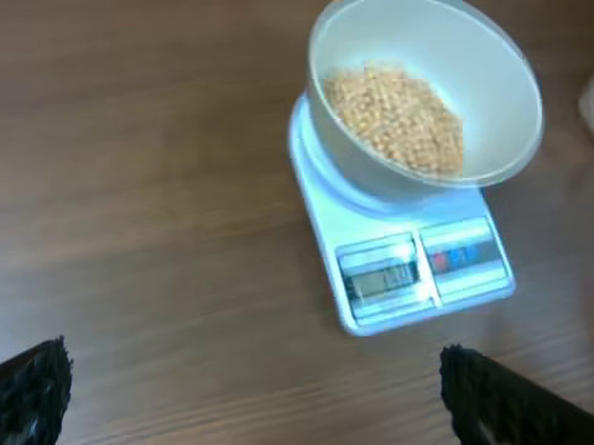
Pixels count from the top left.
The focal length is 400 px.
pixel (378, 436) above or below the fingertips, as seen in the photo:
Below.
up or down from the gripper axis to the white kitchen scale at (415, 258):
Down.
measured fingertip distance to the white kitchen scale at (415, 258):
24.6 centimetres.
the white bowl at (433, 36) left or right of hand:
Right.
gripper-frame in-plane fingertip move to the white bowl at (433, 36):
Right by 13.6 centimetres and up by 6.6 centimetres.
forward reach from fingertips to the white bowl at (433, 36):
28.7 centimetres.
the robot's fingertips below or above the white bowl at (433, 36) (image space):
Below.
